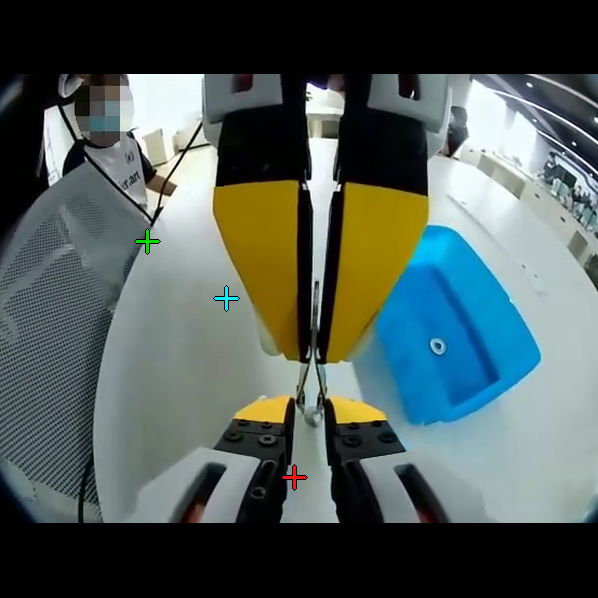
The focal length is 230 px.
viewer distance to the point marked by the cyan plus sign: 20.2 cm
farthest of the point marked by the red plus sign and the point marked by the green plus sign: The point marked by the green plus sign
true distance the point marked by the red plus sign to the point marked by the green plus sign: 32.2 cm
